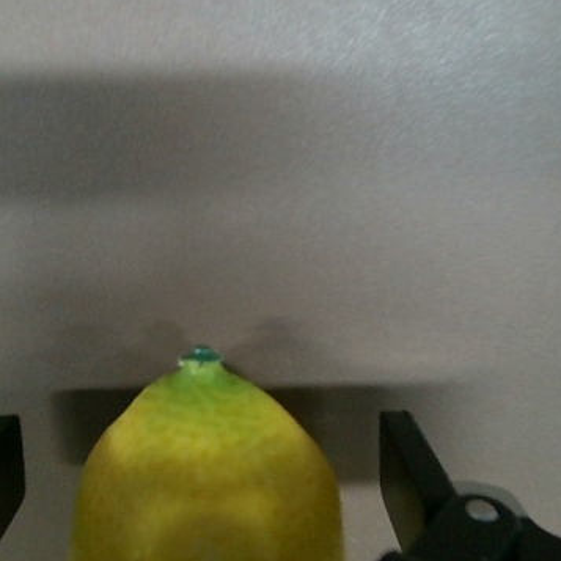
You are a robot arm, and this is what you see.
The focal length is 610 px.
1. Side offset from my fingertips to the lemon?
Right: 0.3 cm
